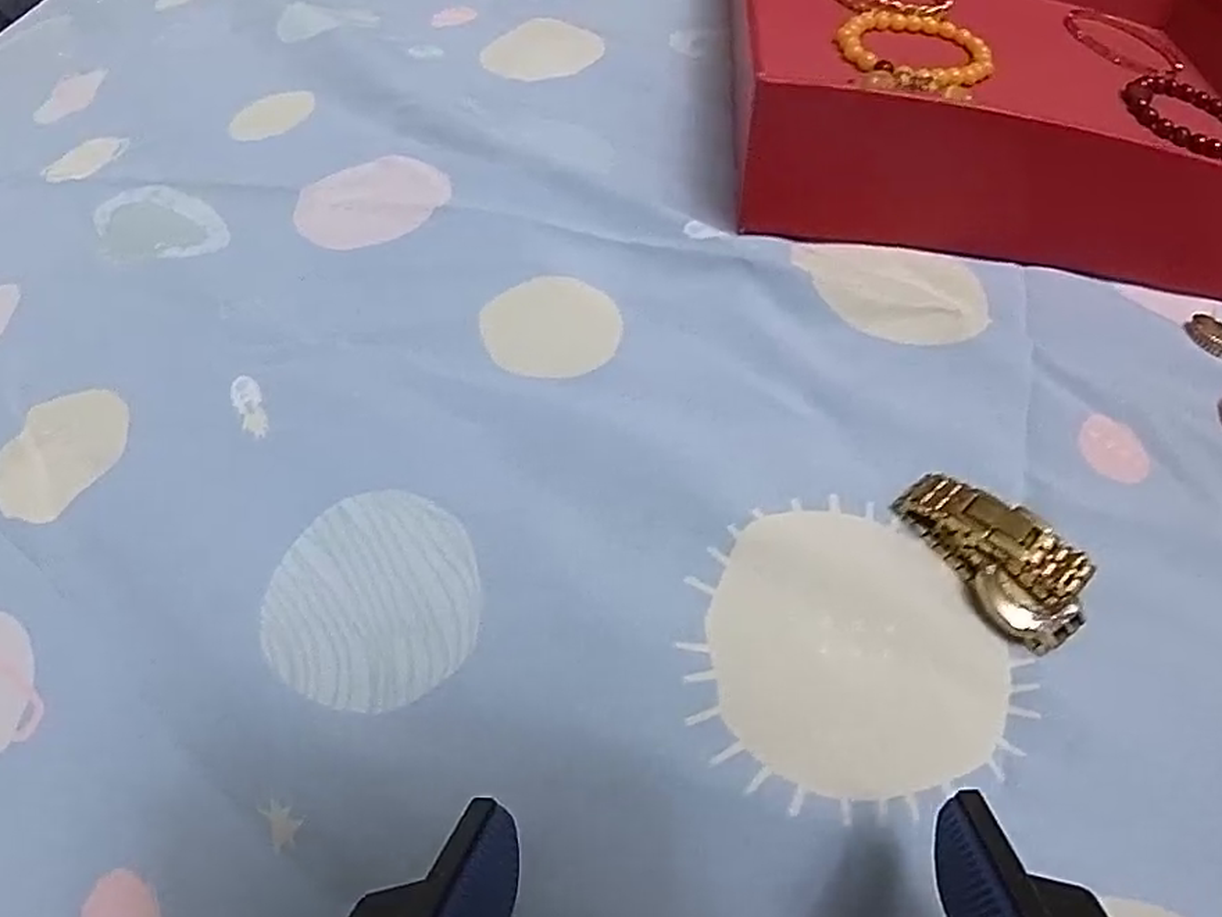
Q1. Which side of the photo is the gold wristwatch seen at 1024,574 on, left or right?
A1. Right.

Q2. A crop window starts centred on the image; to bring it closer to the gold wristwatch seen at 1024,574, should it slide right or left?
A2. Right.

